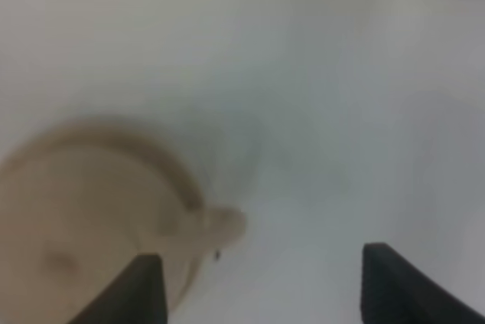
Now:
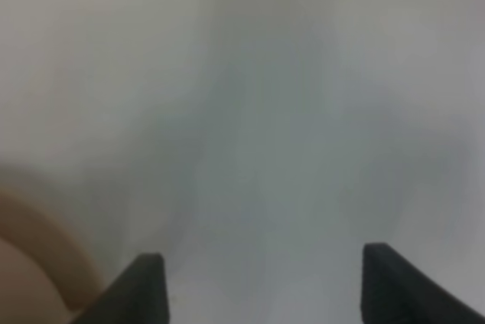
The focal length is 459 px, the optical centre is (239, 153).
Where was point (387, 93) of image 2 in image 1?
[407, 83]
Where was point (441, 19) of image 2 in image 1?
[450, 26]
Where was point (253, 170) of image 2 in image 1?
[303, 141]
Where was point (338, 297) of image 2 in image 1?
[368, 238]
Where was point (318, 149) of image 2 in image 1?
[353, 126]
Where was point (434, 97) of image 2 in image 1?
[446, 87]
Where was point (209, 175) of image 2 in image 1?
[271, 144]
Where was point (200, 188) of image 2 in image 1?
[265, 154]
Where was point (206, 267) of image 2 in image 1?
[269, 210]
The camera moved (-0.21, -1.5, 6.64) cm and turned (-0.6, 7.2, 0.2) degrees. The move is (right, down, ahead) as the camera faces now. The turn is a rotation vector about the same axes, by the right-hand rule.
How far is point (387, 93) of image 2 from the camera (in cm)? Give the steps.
In image 1: (407, 83)
Lens distortion: small
With the camera's turn undone = (407, 83) rotated by (0.6, -7.2, -0.2) degrees = (344, 80)
Parallax in x = 344 − 387 = -43 px
Pixels from centre = 344 − 239 = 105 px
Depth = (focal length × move right − pixels from centre × move ahead) ÷ parallax = (459 × (-0.21) − 105 × 6.64) ÷ (-43) = (-96.39 − 697.2) ÷ (-43) = -793.59 ÷ (-43) = 18.5 cm
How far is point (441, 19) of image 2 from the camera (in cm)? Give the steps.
In image 1: (450, 26)
Lens distortion: small
With the camera's turn undone = (450, 26) rotated by (0.6, -7.2, -0.2) degrees = (384, 26)
Parallax in x = 384 − 441 = -57 px
Pixels from centre = 384 − 239 = 145 px
Depth = (focal length × move right − pixels from centre × move ahead) ÷ parallax = (459 × (-0.21) − 145 × 6.64) ÷ (-57) = (-96.39 − 962.8) ÷ (-57) = -1059.19 ÷ (-57) = 18.6 cm
